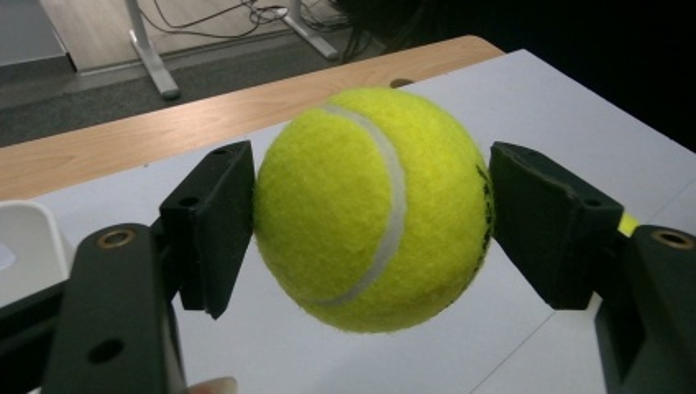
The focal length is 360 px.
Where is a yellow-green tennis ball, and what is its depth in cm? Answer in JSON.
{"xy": [373, 199], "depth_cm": 8.1}
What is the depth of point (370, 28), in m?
1.987
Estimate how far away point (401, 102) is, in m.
0.092
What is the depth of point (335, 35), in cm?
199.6
